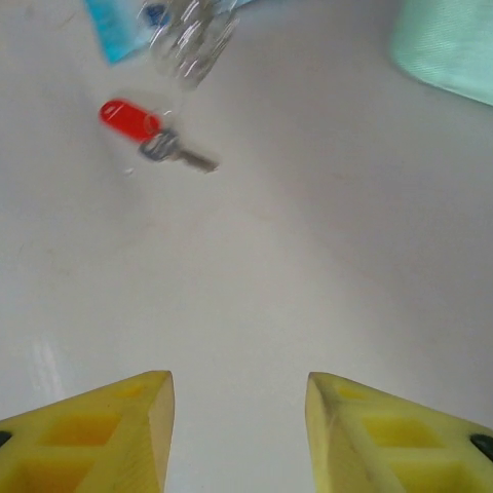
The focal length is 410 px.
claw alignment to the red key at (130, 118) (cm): left: 7 and up: 3
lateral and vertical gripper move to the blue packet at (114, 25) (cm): left: 10 and up: 9
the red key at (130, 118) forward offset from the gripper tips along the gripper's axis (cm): 21
